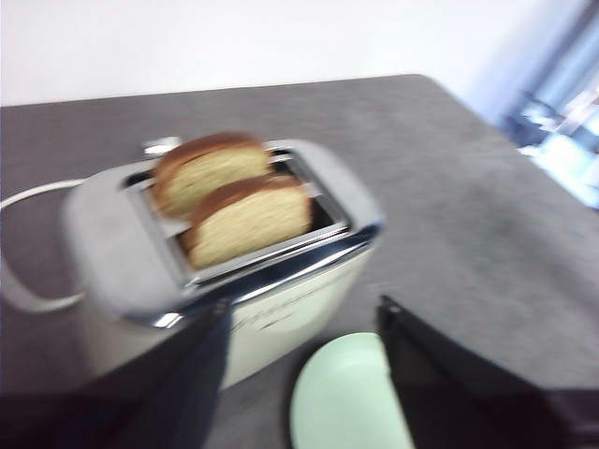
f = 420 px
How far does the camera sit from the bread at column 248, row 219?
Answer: I'd estimate 31.2 cm.
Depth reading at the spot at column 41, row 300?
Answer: Somewhere near 44.0 cm.
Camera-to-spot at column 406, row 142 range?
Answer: It's 87.1 cm away.
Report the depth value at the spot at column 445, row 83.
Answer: Close to 125.9 cm.
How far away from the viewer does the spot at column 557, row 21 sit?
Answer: Roughly 136.4 cm.
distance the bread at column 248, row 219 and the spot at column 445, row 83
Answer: Somewhere around 112.8 cm.
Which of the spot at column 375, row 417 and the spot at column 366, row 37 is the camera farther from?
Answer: The spot at column 366, row 37, by depth.
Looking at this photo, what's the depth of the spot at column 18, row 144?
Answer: 57.8 cm from the camera.
